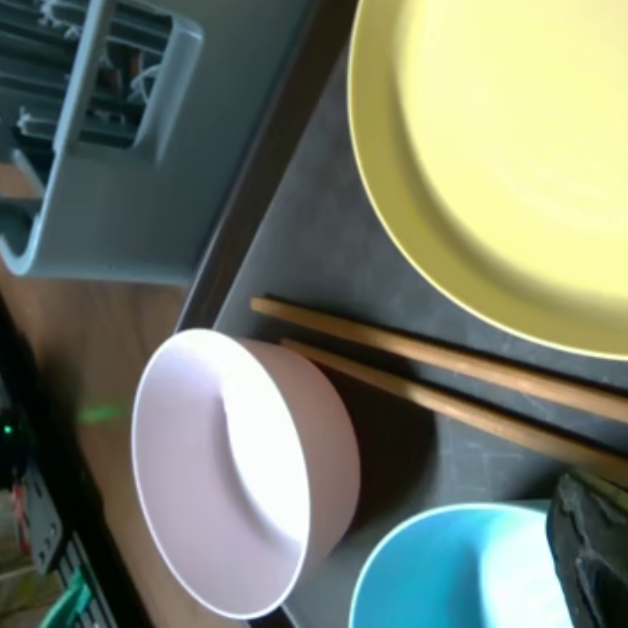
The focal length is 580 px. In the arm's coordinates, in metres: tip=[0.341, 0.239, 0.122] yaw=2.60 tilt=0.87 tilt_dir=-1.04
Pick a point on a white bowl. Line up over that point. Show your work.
White bowl: at (245, 442)
Spot straight below the gripper: (547, 403)
Gap right in the image ≈ -0.145 m
Gap up in the image ≈ -0.044 m
Image right, in the arm's axes = (cos(yaw), sin(yaw)) = (cos(2.60), sin(2.60)) = (-0.857, 0.516)
Image up, in the arm's axes = (-sin(yaw), cos(yaw)) = (-0.516, -0.857)
Move = gap right × image right + gap up × image up = -0.145 × (-0.857, 0.516) + (-0.044) × (-0.516, -0.857) = (0.147, -0.037) m
Goal = tip + move = (0.341, 0.239) + (0.147, -0.037) = (0.488, 0.202) m
Length of the move = √(0.147² + (-0.037)²) = 0.152 m
Lined up to begin with (within 0.02 m)? 0.152 ≥ 0.02, so no
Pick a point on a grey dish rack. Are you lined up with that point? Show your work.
Grey dish rack: at (114, 89)
Spot straight below the gripper: (547, 403)
Gap right in the image ≈ -0.249 m
Gap up in the image ≈ 0.151 m
Image right, in the arm's axes = (cos(yaw), sin(yaw)) = (cos(2.60), sin(2.60)) = (-0.857, 0.516)
Image up, in the arm's axes = (-sin(yaw), cos(yaw)) = (-0.516, -0.857)
Move = gap right × image right + gap up × image up = -0.249 × (-0.857, 0.516) + 0.151 × (-0.516, -0.857) = (0.135, -0.258) m
Goal = tip + move = (0.341, 0.239) + (0.135, -0.258) = (0.476, -0.019) m
Length of the move = √(0.135² + (-0.258)²) = 0.291 m
Lined up (within 0.02 m)? 0.291 ≥ 0.02, so no
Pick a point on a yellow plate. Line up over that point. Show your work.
Yellow plate: at (591, 123)
Spot straight below the gripper: (547, 403)
Gap right in the image ≈ 0.010 m
Gap up in the image ≈ 0.086 m
Image right, in the arm's axes = (cos(yaw), sin(yaw)) = (cos(2.60), sin(2.60)) = (-0.857, 0.516)
Image up, in the arm's axes = (-sin(yaw), cos(yaw)) = (-0.516, -0.857)
Move = gap right × image right + gap up × image up = 0.010 × (-0.857, 0.516) + 0.086 × (-0.516, -0.857) = (-0.053, -0.069) m
Goal = tip + move = (0.341, 0.239) + (-0.053, -0.069) = (0.288, 0.170) m
Length of the move = √((-0.053)² + (-0.069)²) = 0.087 m
Lined up to begin with (within 0.02 m)? 0.087 ≥ 0.02, so no
